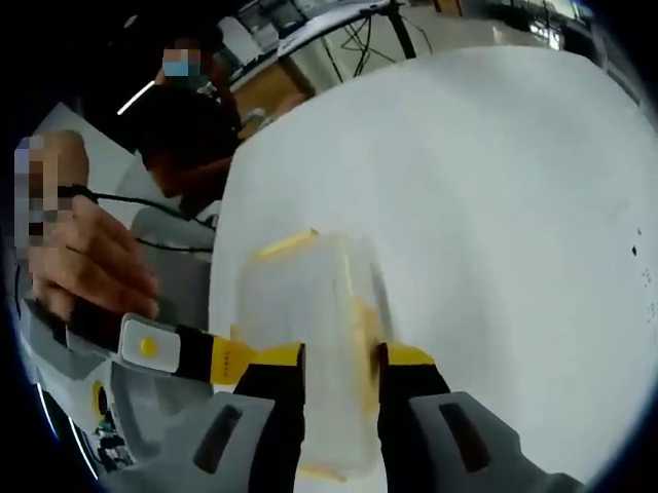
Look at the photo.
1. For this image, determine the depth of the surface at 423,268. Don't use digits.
eighteen centimetres
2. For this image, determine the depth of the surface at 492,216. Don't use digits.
sixteen centimetres
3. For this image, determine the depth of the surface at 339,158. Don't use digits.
twenty-seven centimetres
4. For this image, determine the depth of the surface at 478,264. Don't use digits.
fifteen centimetres
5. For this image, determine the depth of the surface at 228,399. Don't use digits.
five centimetres
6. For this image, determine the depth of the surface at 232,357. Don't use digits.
fifteen centimetres
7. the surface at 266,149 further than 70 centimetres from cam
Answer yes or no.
no
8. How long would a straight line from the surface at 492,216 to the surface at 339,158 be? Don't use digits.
twenty centimetres
